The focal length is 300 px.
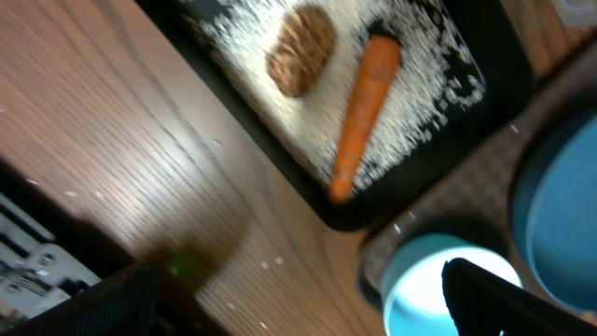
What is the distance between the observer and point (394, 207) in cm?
24.0

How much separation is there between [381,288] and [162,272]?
209mm

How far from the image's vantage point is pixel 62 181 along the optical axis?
246 millimetres

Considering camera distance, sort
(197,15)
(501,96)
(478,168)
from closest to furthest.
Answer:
(197,15) → (501,96) → (478,168)

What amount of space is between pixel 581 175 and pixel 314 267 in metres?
0.27

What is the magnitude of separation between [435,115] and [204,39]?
0.19 meters

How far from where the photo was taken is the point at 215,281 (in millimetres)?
283

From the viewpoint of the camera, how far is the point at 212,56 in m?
0.23

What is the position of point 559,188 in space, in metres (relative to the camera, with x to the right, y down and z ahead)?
(0.245, 0.018, 0.284)

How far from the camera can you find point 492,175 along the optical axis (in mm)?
274

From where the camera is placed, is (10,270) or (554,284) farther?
(554,284)

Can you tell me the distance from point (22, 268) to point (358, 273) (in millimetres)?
274

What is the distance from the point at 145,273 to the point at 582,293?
1.216ft

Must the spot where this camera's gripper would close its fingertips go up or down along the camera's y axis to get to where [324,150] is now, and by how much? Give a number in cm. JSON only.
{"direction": "up", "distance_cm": 4.9}

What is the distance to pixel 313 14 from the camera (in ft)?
0.68

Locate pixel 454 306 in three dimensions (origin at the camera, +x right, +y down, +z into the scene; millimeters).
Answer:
(46, 41, 90)

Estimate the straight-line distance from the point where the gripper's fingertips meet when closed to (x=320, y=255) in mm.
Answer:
197

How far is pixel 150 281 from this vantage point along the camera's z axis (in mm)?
93

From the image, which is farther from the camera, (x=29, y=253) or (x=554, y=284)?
(x=554, y=284)

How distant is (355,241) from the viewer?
28.4cm

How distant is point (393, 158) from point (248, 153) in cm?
12.3

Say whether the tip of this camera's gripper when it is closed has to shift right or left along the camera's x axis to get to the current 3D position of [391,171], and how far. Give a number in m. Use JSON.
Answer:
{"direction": "right", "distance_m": 0.080}

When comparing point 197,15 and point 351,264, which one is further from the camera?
point 351,264

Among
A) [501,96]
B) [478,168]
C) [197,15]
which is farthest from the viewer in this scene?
[478,168]

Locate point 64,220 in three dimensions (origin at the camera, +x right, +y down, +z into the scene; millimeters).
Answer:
(-201, 44, 255)

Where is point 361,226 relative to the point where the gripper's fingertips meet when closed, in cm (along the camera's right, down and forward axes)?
(4.8, 1.1, 14.0)

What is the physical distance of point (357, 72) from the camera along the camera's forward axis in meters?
0.22
